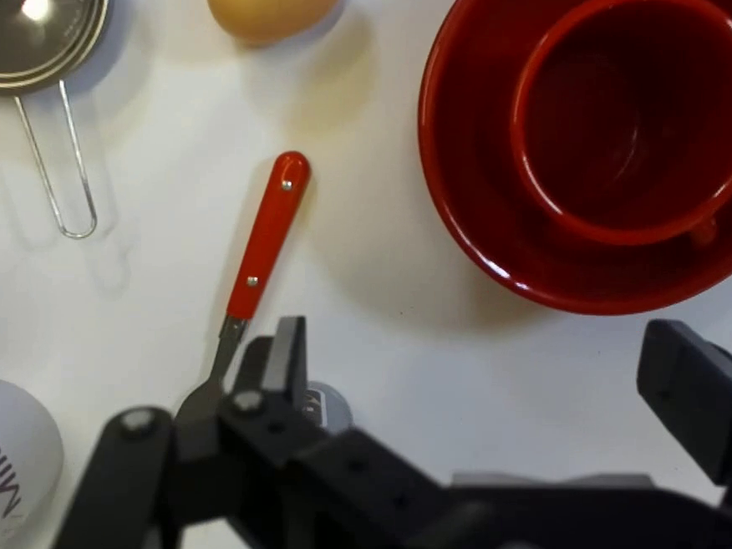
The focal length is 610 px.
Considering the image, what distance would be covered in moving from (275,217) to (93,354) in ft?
0.40

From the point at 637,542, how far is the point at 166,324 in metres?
0.27

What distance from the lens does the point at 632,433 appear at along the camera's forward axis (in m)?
0.33

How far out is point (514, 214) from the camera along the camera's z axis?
28.3 cm

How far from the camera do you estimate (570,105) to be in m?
0.30

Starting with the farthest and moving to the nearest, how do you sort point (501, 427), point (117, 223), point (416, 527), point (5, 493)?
point (501, 427) → point (117, 223) → point (5, 493) → point (416, 527)

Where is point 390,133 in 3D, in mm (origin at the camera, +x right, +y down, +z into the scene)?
(12, -70, 302)

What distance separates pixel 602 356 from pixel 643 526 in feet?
0.81

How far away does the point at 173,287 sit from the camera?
0.31m

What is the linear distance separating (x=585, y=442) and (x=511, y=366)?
0.195 feet

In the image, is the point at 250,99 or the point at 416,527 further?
the point at 250,99

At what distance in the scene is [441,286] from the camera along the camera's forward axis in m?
0.32

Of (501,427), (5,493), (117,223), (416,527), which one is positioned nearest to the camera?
(416,527)

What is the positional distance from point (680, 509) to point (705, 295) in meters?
0.26

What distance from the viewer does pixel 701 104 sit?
0.25 meters

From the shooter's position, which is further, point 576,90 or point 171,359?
point 171,359

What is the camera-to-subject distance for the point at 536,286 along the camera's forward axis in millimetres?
259

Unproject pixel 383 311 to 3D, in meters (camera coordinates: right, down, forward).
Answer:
(0.009, 0.019, 0.316)

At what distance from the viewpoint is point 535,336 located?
1.051 feet

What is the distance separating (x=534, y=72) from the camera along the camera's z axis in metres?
0.22

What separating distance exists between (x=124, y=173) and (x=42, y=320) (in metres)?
0.09

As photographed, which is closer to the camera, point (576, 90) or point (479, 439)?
point (576, 90)

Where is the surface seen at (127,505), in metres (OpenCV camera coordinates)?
(-0.034, 0.033, 0.087)
